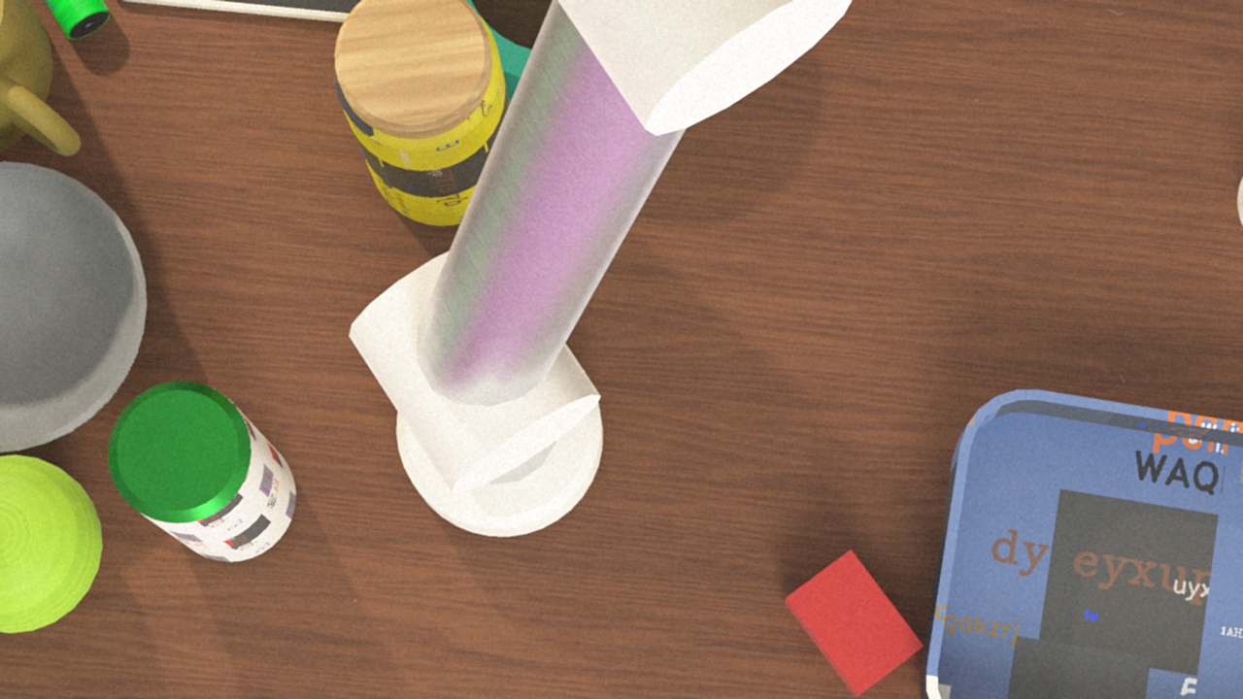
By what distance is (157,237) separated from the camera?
1222 mm

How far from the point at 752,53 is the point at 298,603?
0.531m

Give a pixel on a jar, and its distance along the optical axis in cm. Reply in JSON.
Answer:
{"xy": [421, 101], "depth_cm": 107.4}

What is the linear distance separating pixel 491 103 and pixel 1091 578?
0.317 meters

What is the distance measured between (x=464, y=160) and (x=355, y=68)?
0.223 ft

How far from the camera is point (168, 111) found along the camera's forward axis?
1232mm

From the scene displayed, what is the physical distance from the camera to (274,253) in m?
1.219

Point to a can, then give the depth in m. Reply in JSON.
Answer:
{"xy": [201, 471], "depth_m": 1.067}

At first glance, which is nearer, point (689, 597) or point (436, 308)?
point (436, 308)

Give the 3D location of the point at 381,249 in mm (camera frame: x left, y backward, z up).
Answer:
(101, -1219, 42)

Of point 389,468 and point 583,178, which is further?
point 389,468

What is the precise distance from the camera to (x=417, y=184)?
3.758ft

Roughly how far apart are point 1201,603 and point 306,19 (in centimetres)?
44.6

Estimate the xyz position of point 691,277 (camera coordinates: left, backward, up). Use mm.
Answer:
(-29, -1214, 30)

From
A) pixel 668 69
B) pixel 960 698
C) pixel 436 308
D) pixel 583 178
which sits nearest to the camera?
pixel 668 69

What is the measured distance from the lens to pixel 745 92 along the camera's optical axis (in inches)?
29.61

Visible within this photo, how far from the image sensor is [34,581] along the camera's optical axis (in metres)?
1.137

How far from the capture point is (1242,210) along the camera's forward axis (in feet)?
3.958

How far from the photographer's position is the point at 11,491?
44.91 inches
